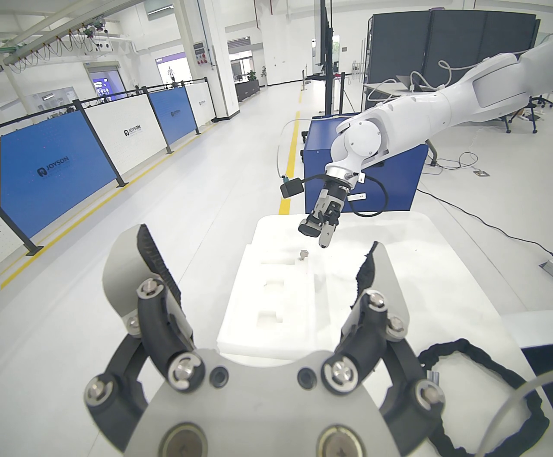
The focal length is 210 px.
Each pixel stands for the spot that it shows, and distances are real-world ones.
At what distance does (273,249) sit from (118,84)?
7794 millimetres

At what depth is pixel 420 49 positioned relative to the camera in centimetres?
290.4

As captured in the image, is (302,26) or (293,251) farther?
(302,26)

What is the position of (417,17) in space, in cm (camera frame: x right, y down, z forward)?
(222.8, -313.5, 265.9)

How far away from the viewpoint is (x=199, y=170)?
3.05 metres

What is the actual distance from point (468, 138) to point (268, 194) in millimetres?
3015

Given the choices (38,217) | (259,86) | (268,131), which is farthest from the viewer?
(259,86)

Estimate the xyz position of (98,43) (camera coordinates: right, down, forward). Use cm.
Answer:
(-439.4, -501.0, 491.7)

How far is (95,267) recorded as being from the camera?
166.7 centimetres

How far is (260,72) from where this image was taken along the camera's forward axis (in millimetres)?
6873

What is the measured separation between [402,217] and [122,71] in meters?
8.05

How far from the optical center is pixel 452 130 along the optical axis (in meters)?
2.98

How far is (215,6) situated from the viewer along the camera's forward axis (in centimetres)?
464.1

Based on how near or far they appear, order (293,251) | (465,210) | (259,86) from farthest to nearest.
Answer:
(259,86), (465,210), (293,251)

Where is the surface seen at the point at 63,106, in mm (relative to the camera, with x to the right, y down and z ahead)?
(-2455, -1540, 2311)

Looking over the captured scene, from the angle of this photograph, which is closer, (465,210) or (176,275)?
(176,275)

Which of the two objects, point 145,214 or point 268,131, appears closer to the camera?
point 145,214

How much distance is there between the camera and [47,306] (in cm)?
140.0

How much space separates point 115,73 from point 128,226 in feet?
20.46

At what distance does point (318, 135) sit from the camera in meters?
0.88

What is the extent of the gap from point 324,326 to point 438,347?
21.3 centimetres

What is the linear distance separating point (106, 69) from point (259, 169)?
6.16 meters

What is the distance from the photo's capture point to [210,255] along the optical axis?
1581 millimetres
